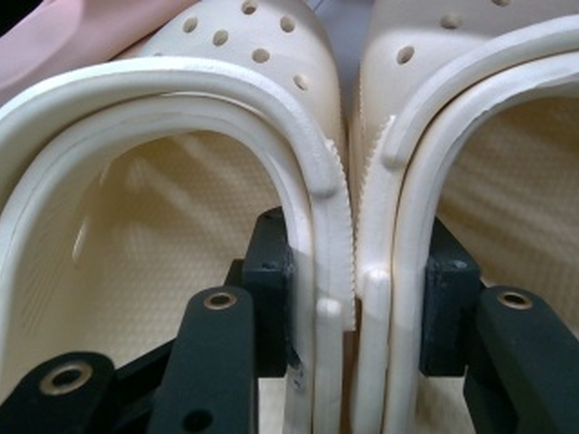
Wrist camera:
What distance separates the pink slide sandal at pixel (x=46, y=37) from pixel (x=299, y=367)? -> about 367 millimetres
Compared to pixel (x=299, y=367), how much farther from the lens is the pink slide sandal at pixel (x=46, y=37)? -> about 246 millimetres
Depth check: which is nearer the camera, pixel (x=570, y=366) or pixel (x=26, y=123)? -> pixel (x=570, y=366)
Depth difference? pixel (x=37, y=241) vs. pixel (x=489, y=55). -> about 45 millimetres
